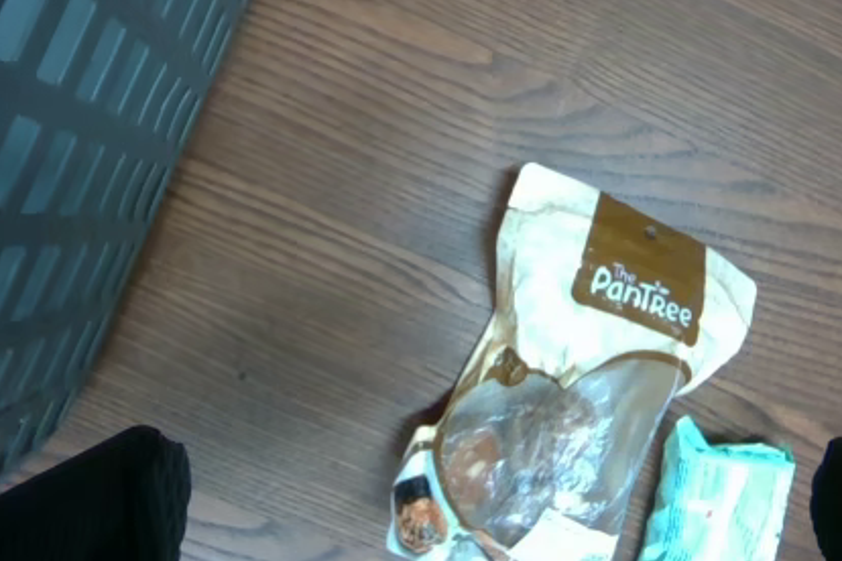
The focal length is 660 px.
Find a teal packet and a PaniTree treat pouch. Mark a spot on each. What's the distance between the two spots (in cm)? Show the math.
Teal packet: pixel (706, 555), depth ~ 35.9 cm
PaniTree treat pouch: pixel (625, 303), depth ~ 33.0 cm
Offset across the image ~ 15.0 cm
Depth offset = 35.9 - 33.0 = 2.9 cm
Straight-line distance = sqrt(offset across the image**2 + depth offset**2) = sqrt(15.0**2 + 2.9**2) = 15.3 cm
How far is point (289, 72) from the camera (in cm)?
36.1
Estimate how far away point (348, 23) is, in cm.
36.6
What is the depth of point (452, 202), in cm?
37.0
